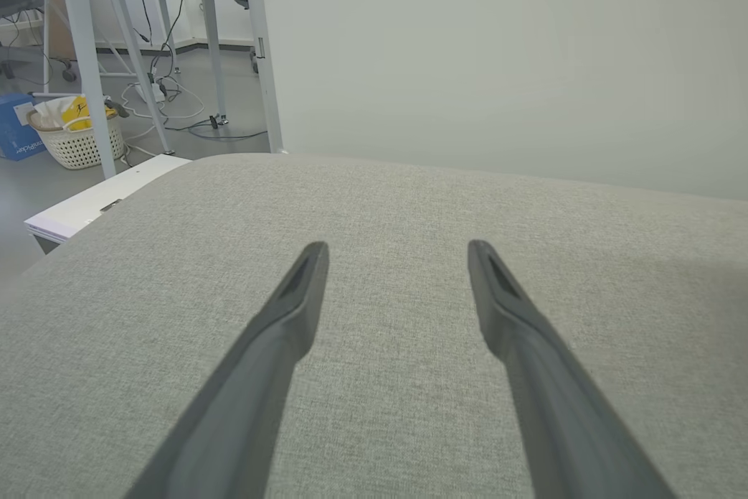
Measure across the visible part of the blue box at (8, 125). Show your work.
Real size ≈ 21.4 cm
Endpoints: (1, 96), (18, 159)
Apparent size = √((18 - 1)² + (159 - 96)²) = 65 px
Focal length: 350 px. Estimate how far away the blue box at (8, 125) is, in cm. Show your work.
Distance from the camera = focal length · real size / apparent size = 350 · 21.4 / 65 = 115.2 cm
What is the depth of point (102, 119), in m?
0.91
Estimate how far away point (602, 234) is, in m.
0.32
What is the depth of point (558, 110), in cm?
58.7
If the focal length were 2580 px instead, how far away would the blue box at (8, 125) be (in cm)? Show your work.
Distance from the camera = focal length · real size / apparent size = 2580 · 21.4 / 65 = 849.4 cm
